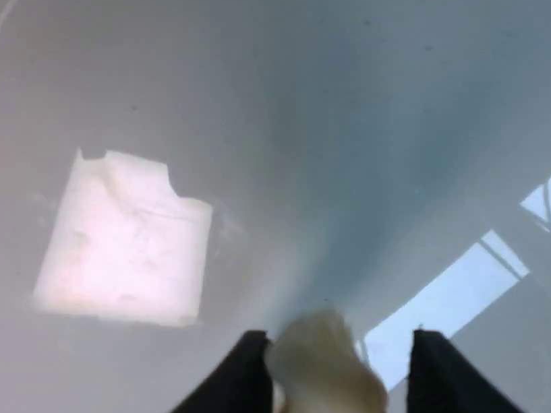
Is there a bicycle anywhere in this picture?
No, there isn't.
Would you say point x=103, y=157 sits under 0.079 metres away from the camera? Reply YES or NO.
NO
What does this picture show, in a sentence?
It shows a close view of a grey surface with a pale, squarish piece on it, and dark gripper fingers around a blurry beige object at the bottom.
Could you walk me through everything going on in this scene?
A pale, roughly square piece with an uneven top edge lies on a smooth grey surface. At the bottom, two dark gripper fingers are on either side of a blurry beige object. Bright, whitish patches that look like reflections show on the right.
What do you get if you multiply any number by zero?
Zero
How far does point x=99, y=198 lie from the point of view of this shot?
I'd estimate 0.139 metres.
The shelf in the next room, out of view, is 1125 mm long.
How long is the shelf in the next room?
1125 mm
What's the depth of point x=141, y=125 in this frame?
0.133 metres.
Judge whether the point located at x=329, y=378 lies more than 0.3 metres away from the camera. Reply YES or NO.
NO
